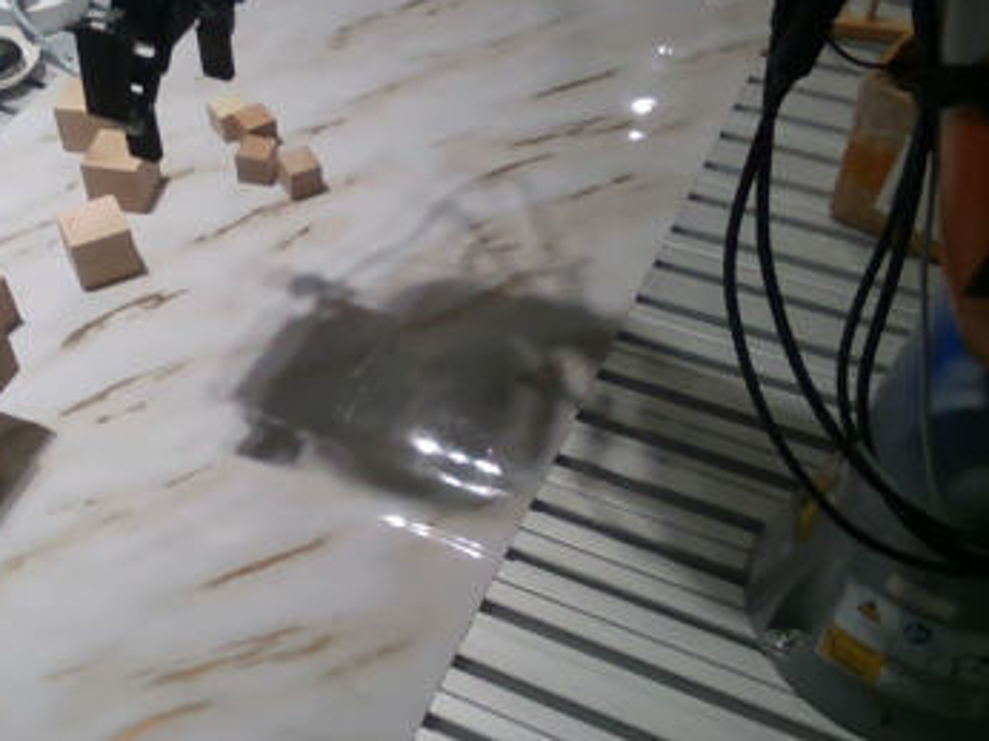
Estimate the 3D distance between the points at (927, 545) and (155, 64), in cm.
49.7
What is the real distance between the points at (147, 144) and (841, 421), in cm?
43.5
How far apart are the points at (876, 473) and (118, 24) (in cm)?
47.9
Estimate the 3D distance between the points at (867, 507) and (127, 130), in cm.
47.2
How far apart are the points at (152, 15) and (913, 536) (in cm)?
50.3
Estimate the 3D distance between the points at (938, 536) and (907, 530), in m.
0.016
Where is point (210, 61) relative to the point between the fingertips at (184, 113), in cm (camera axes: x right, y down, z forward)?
1.4, -3.7, 1.8
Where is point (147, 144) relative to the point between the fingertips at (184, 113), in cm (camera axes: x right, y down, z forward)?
-1.7, 2.8, -4.0
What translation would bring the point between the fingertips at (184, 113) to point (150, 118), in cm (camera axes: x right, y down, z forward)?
-1.3, 1.5, -5.4
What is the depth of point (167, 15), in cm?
75.7
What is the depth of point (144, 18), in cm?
74.7
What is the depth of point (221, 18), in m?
0.822
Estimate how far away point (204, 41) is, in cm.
84.7
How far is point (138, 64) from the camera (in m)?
0.766
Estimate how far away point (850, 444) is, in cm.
71.2
